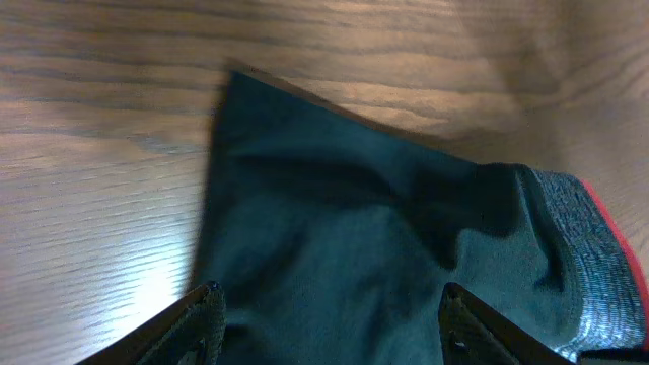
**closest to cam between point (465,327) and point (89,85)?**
point (465,327)

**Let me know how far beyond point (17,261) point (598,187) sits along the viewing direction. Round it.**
8 inches

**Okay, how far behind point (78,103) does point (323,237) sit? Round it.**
2 inches

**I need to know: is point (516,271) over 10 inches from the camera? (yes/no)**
no

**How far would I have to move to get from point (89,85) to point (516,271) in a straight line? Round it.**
10 inches

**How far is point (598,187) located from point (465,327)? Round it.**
15 inches

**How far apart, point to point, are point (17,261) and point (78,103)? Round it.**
3 inches

